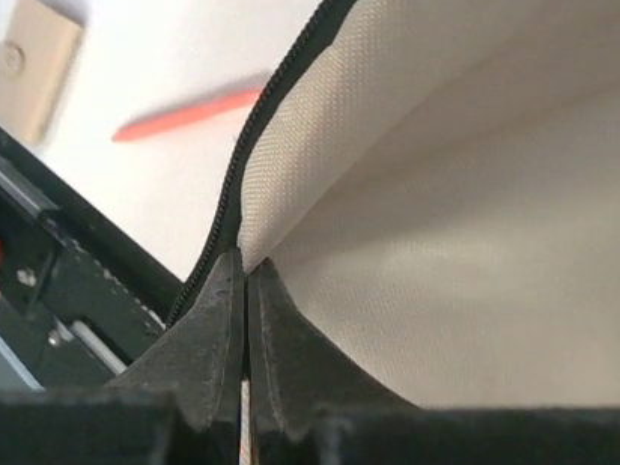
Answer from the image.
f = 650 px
Query: Please report how much more distance separates the camera from the surface at [79, 300] than from the surface at [378, 113]. Answer in millimetres.
Result: The distance from the camera to the surface at [79, 300] minus the distance to the surface at [378, 113] comes out to 354 mm.
Query: Which would the camera see as farther away: the surface at [12, 345] or the surface at [167, 29]?
Result: Looking at the surface at [12, 345] and the surface at [167, 29], the one further back is the surface at [12, 345].
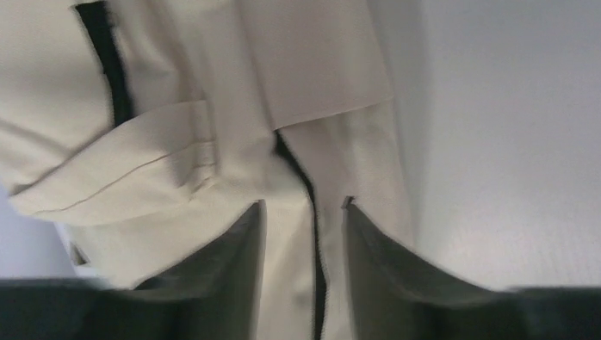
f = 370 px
Query: Please report how much more distance separates the camera from the surface at [420, 187] than from the surface at [462, 86]. Answer in millimetres.
Result: The distance from the camera to the surface at [420, 187] minus the distance to the surface at [462, 86] comes out to 34 mm.
Query: Which would the camera see as farther away: the surface at [300, 275] or the surface at [397, 306]?
Result: Looking at the surface at [300, 275] and the surface at [397, 306], the one further back is the surface at [300, 275].
